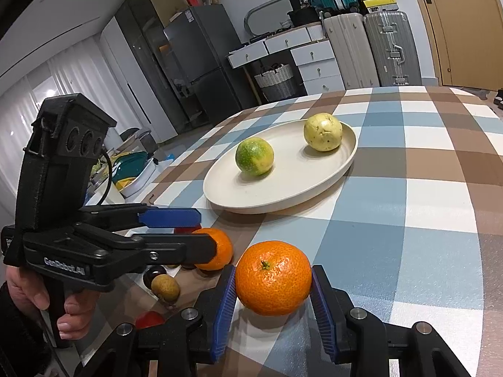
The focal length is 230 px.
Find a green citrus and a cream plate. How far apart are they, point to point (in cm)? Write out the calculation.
Green citrus: at (254, 156), depth ~ 25.4 cm
Cream plate: at (226, 194), depth ~ 27.8 cm
Difference in the image plane ~ 5.6 cm
Depth difference = 27.8 - 25.4 = 2.4 cm
Straight-line distance = sqrt(difference in the image plane**2 + depth difference**2) = sqrt(5.6**2 + 2.4**2) = 6.1 cm
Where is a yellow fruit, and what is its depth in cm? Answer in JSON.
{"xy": [323, 132], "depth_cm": 23.8}
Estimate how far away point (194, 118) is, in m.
2.68
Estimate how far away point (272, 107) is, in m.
0.55
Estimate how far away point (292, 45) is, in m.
1.46
